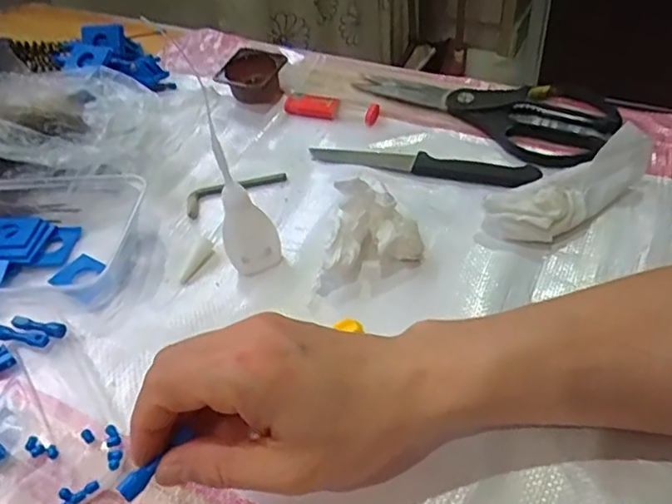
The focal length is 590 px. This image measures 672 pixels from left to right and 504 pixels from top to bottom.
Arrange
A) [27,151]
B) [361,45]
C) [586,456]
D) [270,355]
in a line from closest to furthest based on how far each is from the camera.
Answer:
[270,355]
[586,456]
[27,151]
[361,45]

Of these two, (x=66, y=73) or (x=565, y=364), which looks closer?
(x=565, y=364)

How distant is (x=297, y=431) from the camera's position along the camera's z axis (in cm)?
23.7

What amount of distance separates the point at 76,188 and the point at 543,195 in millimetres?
343

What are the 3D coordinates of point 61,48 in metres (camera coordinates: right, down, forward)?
(-0.276, -0.204, 0.590)

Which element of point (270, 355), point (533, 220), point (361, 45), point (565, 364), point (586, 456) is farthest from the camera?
point (361, 45)

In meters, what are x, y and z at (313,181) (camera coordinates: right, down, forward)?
(-0.018, -0.056, 0.466)

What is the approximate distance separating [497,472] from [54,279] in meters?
0.314

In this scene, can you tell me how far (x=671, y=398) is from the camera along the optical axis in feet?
0.901

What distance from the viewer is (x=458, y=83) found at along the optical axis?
52.8cm

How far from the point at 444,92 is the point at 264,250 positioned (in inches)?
9.14

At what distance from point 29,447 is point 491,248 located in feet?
0.996

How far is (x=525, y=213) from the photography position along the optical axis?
1.275 ft

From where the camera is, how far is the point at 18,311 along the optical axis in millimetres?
394

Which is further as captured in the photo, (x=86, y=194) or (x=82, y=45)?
(x=82, y=45)

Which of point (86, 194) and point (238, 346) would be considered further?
point (86, 194)

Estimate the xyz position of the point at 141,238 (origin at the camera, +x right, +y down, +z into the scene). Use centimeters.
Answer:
(-14.5, -1.0, 43.9)

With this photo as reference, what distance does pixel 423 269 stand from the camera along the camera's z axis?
0.392m

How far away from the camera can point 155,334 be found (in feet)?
1.242

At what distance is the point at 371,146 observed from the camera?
1.592 feet

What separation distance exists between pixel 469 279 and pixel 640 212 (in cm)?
13.7

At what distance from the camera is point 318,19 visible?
1417mm

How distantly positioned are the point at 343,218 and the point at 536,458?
18.6cm
